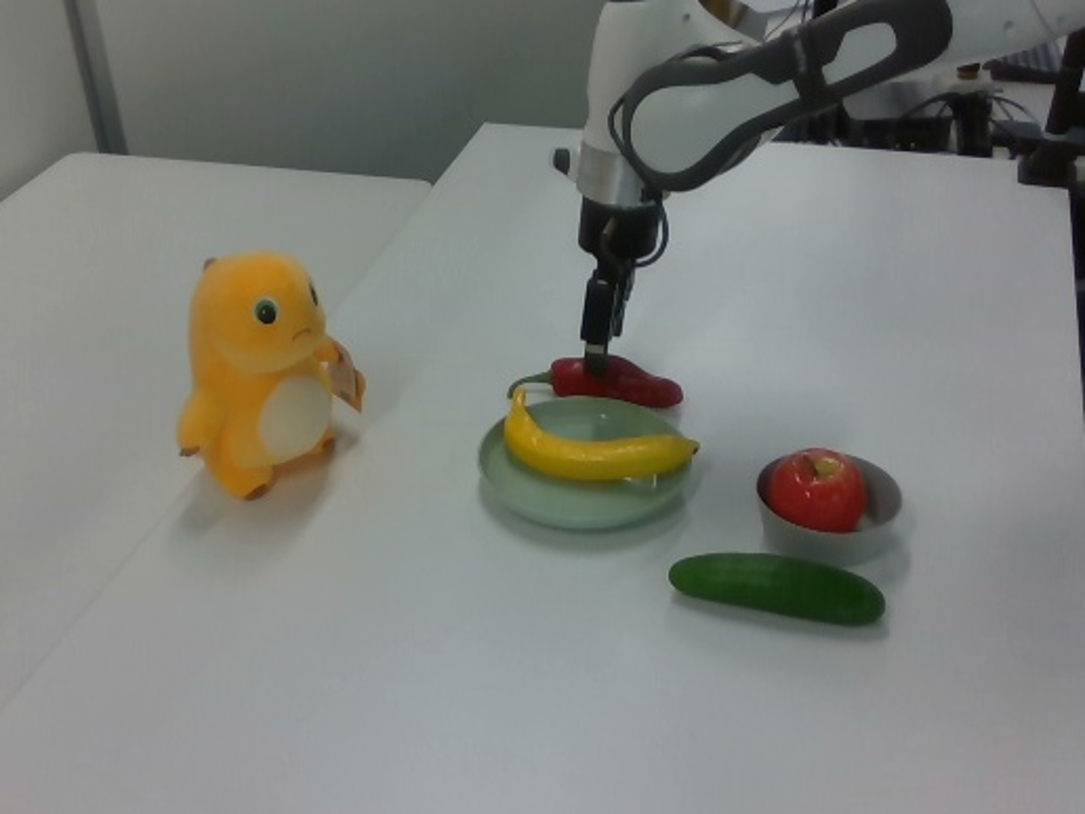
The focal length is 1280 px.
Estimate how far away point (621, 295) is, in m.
1.217
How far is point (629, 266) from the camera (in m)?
1.242
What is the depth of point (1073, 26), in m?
0.906
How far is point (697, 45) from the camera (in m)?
1.082
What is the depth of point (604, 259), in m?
1.196
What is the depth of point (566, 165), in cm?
121.2
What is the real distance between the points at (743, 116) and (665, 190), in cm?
18.5
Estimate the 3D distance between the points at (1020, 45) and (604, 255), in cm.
38.8
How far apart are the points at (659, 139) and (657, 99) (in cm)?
3.1
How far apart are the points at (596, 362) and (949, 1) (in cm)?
44.6
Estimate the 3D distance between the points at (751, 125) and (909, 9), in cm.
13.4
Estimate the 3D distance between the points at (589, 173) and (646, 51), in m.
0.121
